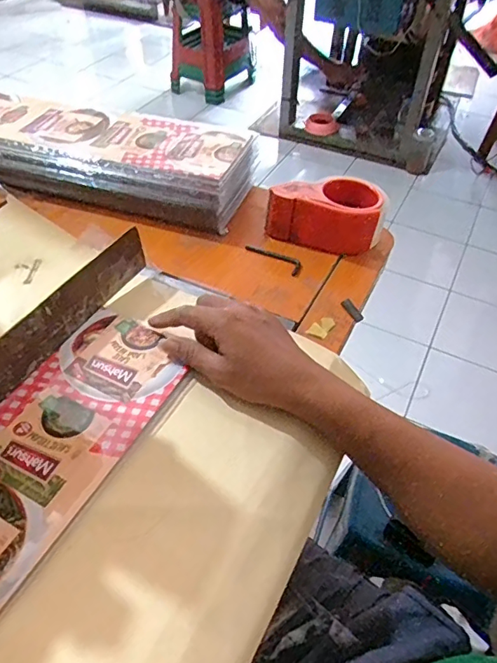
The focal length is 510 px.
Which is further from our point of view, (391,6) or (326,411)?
(391,6)

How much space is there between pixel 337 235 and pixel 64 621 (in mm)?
481

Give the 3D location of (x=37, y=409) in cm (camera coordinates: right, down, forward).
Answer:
(-18.8, 6.9, 45.1)

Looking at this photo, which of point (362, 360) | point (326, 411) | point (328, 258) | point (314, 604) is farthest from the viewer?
point (362, 360)

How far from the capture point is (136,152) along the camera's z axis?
2.173ft

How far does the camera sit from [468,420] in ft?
4.926

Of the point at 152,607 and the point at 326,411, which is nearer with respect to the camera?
the point at 152,607

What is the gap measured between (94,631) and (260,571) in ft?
0.402

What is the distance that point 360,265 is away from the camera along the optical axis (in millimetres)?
618

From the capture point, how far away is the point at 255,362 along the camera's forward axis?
17.33 inches

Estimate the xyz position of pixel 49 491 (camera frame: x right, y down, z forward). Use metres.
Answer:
(-0.158, 0.126, 0.400)

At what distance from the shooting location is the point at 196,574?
1.222 feet

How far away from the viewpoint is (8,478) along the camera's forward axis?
40.6 cm

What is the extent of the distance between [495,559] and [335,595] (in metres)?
0.161

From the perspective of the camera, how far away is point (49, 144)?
677mm

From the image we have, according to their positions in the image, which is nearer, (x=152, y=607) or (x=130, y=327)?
(x=152, y=607)

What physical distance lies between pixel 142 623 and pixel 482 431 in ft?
4.446

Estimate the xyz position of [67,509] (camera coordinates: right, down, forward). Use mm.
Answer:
(-140, 137, 390)

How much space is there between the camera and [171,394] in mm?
469

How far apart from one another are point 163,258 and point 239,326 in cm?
22.0

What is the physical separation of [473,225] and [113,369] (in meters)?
2.193

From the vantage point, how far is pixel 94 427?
44.1 cm

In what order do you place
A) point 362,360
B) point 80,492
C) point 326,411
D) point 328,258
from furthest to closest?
point 362,360 > point 328,258 > point 326,411 > point 80,492
